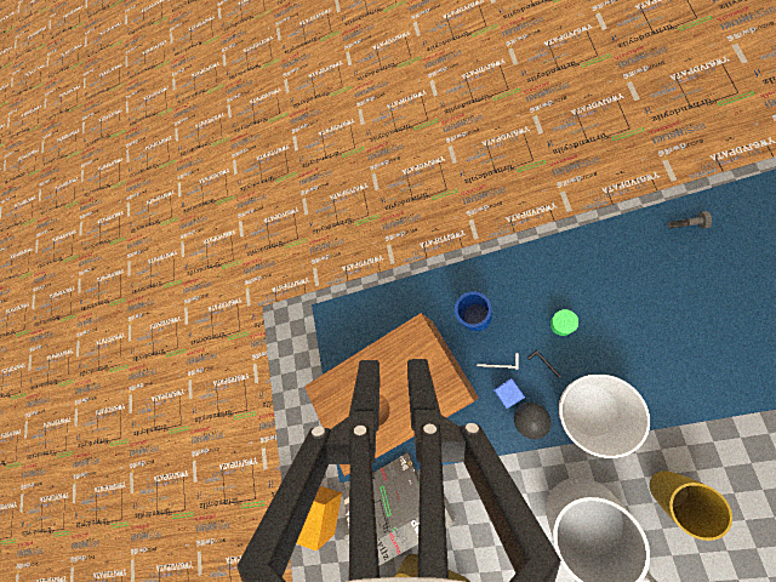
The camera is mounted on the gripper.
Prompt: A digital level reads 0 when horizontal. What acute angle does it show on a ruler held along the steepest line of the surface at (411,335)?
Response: 0 deg

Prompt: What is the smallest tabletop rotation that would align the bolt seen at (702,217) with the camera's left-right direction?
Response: 4 deg

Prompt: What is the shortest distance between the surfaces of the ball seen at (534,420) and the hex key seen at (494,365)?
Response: 4 cm

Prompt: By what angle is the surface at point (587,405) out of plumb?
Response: 90 deg

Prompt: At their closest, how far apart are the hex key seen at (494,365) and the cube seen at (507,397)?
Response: 1 cm

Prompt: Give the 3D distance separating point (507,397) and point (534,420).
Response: 4 cm

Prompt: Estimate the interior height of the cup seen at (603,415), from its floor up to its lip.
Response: 6 cm

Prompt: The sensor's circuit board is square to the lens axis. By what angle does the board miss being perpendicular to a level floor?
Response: 69 deg

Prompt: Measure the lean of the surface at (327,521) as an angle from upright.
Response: 0 deg

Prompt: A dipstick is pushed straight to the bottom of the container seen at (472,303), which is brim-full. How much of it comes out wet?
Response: 6 cm

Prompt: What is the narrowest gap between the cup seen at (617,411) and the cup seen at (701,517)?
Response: 4 cm

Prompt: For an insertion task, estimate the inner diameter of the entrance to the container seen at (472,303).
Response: 3 cm

